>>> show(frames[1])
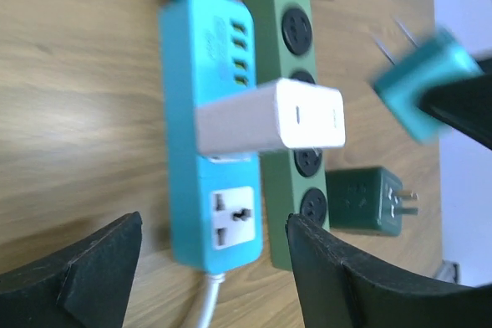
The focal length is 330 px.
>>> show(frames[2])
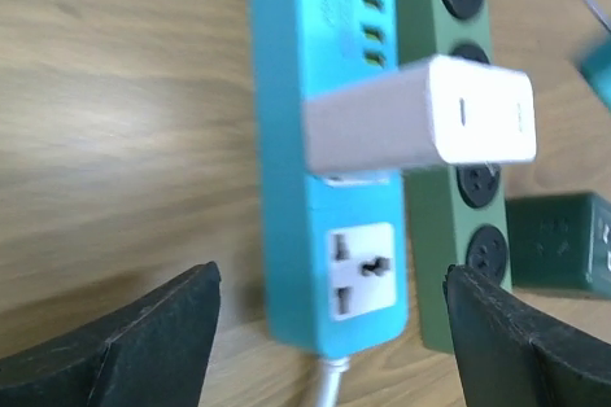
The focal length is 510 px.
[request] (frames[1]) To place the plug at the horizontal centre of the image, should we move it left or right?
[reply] Left
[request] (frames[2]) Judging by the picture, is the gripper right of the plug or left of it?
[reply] Left
